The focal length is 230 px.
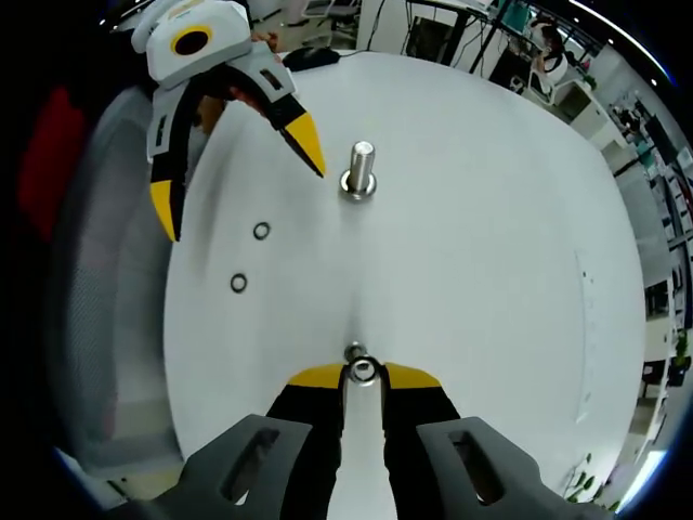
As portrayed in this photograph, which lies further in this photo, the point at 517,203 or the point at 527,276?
the point at 517,203

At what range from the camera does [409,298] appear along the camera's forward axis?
20.7 centimetres

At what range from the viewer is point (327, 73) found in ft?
0.964

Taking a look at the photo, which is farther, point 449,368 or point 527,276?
point 527,276

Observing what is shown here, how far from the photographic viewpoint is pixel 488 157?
0.267 m

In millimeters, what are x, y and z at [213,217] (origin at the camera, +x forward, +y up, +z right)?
(212, 52, -153)

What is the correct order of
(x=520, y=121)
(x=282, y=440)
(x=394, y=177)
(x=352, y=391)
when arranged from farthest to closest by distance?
(x=520, y=121)
(x=394, y=177)
(x=352, y=391)
(x=282, y=440)

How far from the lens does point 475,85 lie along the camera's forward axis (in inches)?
13.11

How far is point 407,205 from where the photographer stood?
9.10 inches

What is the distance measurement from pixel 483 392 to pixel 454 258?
5.85 inches

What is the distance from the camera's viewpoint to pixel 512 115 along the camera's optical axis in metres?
0.318

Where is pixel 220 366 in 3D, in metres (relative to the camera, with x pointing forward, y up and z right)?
(0.176, -0.096, -0.128)

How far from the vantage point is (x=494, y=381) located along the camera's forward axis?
19.0 centimetres

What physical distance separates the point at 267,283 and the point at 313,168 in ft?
0.358

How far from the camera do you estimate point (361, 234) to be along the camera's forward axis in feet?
0.717

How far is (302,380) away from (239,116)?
350 millimetres

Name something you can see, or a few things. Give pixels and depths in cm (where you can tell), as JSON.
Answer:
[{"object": "small washer", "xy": [365, 372], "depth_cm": 13.3}, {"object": "white desk", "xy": [487, 217], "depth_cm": 23.8}, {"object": "thick bolt", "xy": [357, 172], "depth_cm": 18.8}, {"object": "thin bolt", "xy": [354, 351]}]

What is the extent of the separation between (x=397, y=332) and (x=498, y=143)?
33.2 cm
